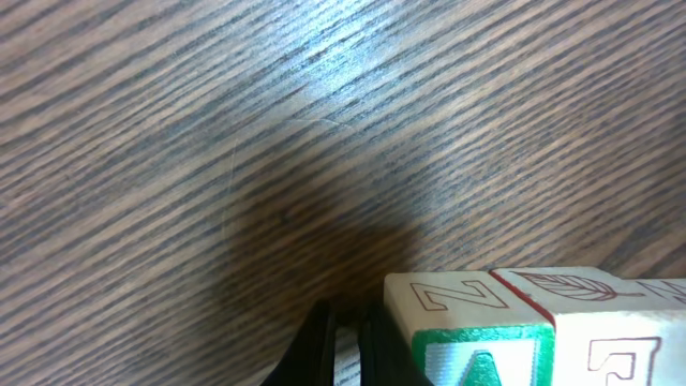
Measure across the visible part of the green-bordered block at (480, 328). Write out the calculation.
Physical size ~ 3.0 cm
Edges: (400, 328), (552, 328)
Apparent size = 552 - 400 = 152 px
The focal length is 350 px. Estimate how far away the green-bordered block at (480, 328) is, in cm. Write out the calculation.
Distance from the camera = focal length * physical size / apparent size = 350 * 3.0 / 152 = 6.9 cm
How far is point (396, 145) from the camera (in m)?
0.092
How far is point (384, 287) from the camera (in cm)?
9.5
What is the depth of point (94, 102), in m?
0.087
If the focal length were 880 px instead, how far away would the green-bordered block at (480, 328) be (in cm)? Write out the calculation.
Distance from the camera = focal length * physical size / apparent size = 880 * 3.0 / 152 = 17.4 cm
